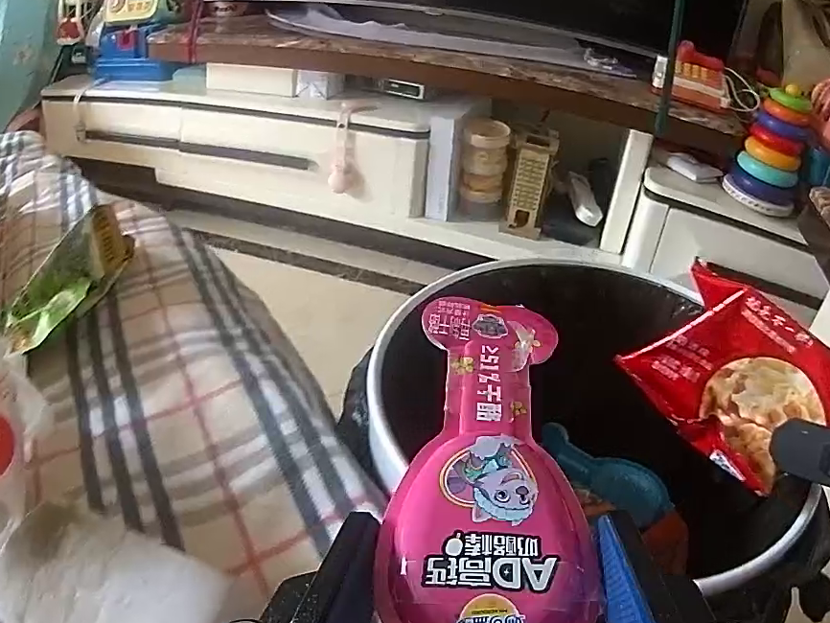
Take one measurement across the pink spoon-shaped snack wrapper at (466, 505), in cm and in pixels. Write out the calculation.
Physical size ≈ 4.0 cm
Edges: (392, 493), (588, 525)
Size in the image = √((588 - 392)² + (525 - 493)²) = 199 px
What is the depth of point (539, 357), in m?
0.156
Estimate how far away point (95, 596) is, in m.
0.135
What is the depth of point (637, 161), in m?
1.027
